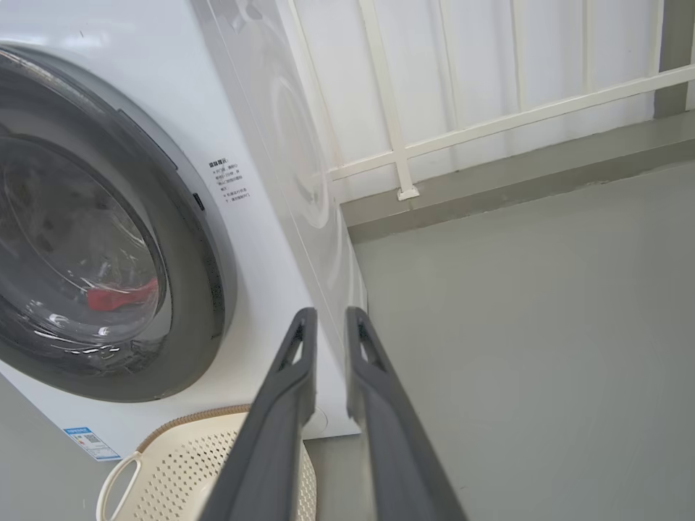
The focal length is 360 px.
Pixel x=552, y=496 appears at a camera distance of 47.1 cm.
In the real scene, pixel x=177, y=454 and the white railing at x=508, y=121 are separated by 135.3 cm, point to point.
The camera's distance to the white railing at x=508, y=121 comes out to 127.0 cm.
